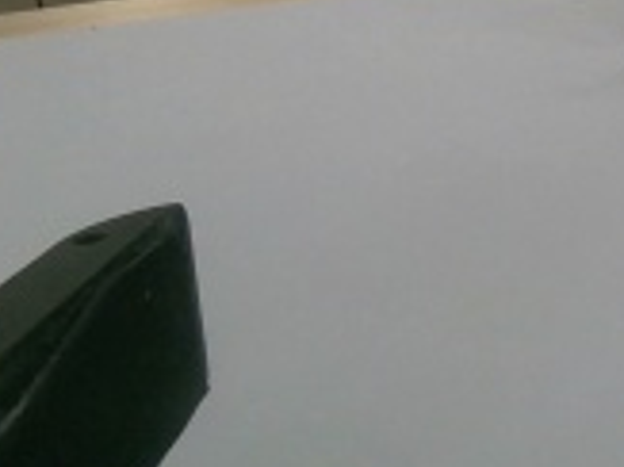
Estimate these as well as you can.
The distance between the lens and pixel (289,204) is 298 mm.
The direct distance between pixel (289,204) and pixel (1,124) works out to 127 mm.
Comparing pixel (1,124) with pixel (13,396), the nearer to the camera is pixel (13,396).
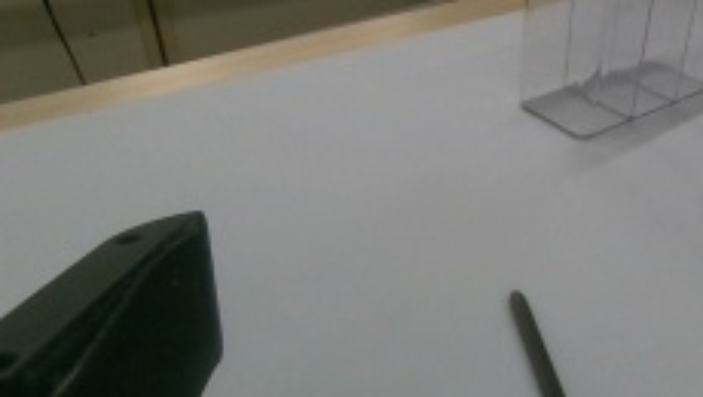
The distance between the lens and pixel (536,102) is 389 mm.
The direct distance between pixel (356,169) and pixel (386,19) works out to 287 mm.
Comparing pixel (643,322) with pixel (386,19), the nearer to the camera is pixel (643,322).
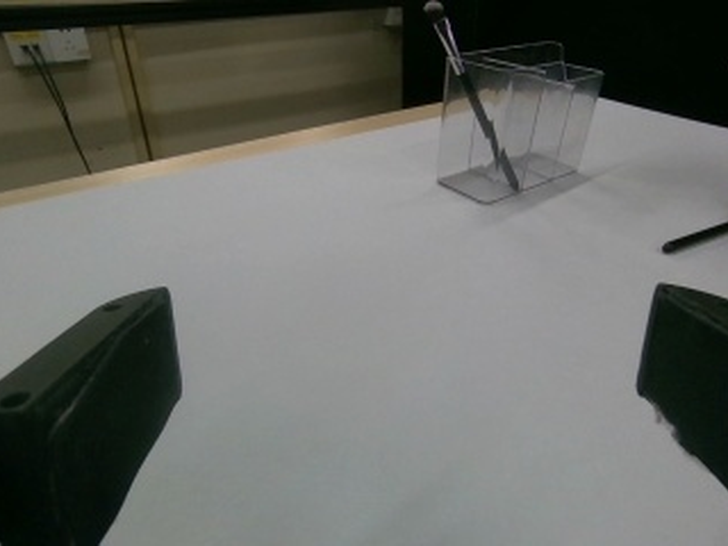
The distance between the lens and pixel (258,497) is 180 mm.
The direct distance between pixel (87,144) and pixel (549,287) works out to 1377 mm.
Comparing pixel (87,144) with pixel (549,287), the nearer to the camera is pixel (549,287).
